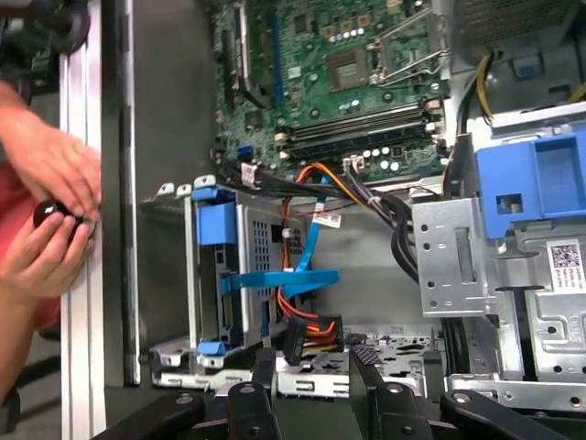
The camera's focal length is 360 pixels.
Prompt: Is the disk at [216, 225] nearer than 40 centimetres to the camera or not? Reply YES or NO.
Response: YES

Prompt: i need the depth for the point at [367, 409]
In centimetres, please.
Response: 11.2 centimetres

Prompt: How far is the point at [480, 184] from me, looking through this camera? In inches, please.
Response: 7.3 inches

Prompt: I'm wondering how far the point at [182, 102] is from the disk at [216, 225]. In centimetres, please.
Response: 17.8 centimetres

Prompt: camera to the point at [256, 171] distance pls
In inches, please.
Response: 12.7 inches

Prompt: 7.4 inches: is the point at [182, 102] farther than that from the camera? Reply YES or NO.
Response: YES

